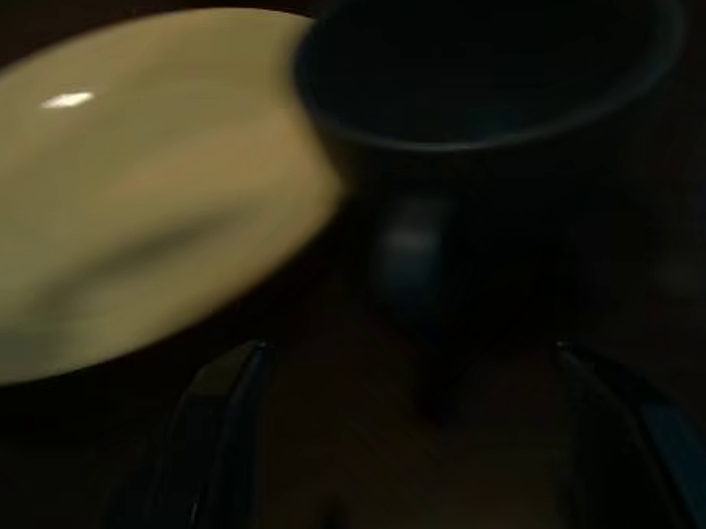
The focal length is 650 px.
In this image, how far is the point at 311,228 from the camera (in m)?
0.179

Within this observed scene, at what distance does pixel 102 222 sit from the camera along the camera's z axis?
0.236 metres

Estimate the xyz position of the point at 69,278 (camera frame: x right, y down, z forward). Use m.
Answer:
(-0.097, 0.005, 0.218)

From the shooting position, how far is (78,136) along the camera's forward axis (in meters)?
0.282

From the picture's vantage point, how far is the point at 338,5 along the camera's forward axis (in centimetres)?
17.6

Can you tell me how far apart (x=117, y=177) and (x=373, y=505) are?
17.1cm

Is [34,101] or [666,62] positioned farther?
[34,101]

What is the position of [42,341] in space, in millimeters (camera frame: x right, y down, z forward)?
(-92, 23, 188)

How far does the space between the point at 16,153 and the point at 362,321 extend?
0.622ft

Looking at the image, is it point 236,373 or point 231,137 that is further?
point 231,137

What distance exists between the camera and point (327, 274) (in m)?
0.190

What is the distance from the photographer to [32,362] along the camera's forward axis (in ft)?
0.568

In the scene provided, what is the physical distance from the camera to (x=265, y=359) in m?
0.103

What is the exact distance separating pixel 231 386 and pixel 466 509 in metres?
0.075

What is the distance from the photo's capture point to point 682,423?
0.081m

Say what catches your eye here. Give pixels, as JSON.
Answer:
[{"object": "mug", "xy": [493, 50]}, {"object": "plate", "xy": [70, 190]}]

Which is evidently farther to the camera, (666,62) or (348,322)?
(348,322)

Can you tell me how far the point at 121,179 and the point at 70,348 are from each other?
9.6cm
